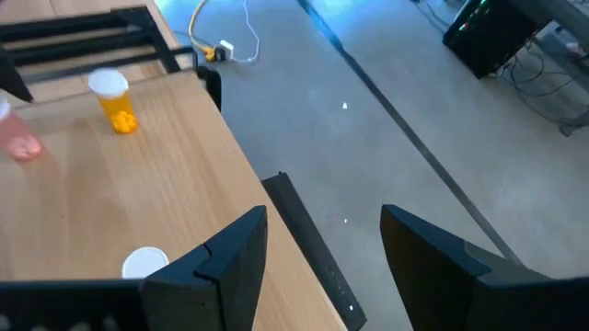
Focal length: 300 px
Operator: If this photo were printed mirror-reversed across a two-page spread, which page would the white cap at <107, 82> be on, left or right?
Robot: right
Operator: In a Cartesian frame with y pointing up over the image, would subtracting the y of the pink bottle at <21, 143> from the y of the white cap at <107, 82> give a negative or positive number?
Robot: positive
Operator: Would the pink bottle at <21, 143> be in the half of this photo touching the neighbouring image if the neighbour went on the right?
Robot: no
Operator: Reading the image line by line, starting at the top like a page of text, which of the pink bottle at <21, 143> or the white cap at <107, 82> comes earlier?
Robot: the white cap
